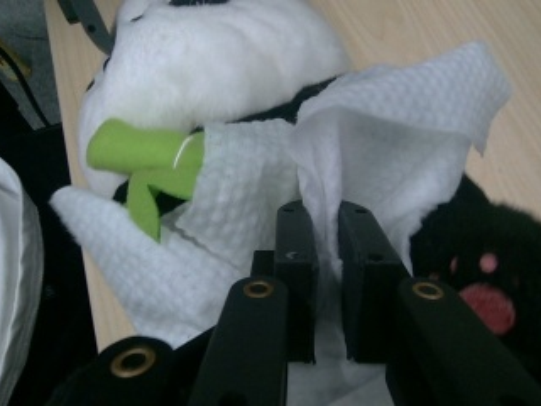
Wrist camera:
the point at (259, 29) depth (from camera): 5.9 inches.
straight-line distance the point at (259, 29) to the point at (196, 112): 1.8 inches.
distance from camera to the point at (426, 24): 10.5 inches.
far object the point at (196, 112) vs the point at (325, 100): The point at (196, 112).
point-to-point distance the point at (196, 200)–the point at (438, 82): 3.1 inches.
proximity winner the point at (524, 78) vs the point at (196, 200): The point at (196, 200).
